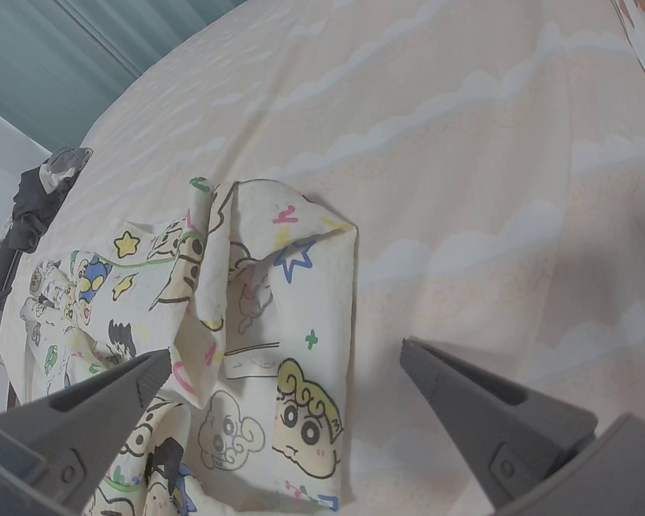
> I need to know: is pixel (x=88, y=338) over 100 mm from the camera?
Yes
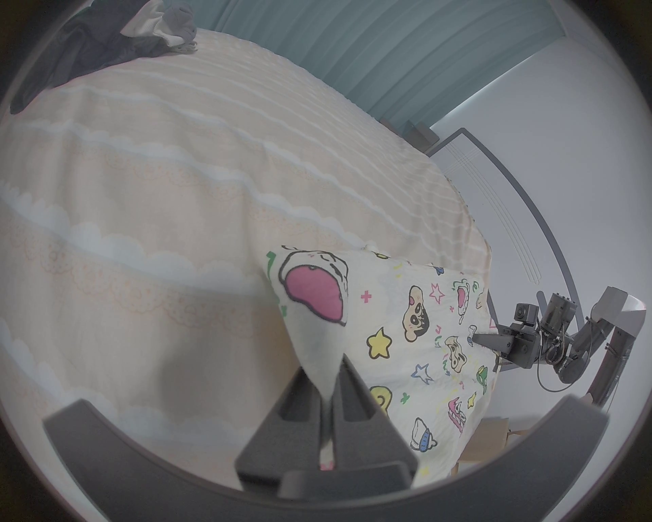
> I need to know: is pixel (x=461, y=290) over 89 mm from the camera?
Yes
